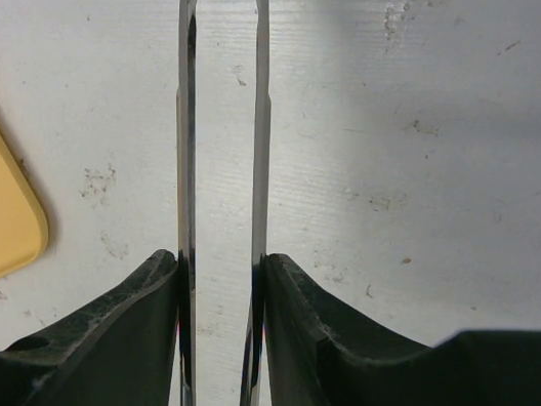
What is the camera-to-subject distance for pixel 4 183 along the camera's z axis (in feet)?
1.047

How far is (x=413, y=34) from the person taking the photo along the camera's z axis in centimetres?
21.2

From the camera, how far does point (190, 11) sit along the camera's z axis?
0.237m

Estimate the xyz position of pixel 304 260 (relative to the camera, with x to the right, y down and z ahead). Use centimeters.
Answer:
(2.0, 3.5, 26.9)

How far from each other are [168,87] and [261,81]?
0.057m

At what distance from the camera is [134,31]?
25.0cm

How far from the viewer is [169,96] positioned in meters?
0.258

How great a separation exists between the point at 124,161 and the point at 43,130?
0.067 metres

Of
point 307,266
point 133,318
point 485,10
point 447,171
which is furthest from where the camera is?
point 307,266

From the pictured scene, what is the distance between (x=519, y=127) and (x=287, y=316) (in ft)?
0.568

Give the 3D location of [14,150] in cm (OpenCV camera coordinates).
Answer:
(-18.7, -3.9, 30.9)

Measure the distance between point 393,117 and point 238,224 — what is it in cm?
10.9

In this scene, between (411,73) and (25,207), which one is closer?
(411,73)

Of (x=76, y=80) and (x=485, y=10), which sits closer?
(x=485, y=10)

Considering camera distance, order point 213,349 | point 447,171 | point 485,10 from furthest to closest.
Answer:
point 213,349
point 447,171
point 485,10

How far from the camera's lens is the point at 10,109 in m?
0.297

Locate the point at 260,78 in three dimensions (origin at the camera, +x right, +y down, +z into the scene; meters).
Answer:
(-0.006, -0.067, 0.240)

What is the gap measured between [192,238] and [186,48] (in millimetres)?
117

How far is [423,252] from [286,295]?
0.543ft

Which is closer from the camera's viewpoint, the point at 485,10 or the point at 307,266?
the point at 485,10

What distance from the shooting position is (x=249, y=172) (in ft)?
0.853

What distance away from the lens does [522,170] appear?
0.219 meters

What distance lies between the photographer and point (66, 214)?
1.032 feet
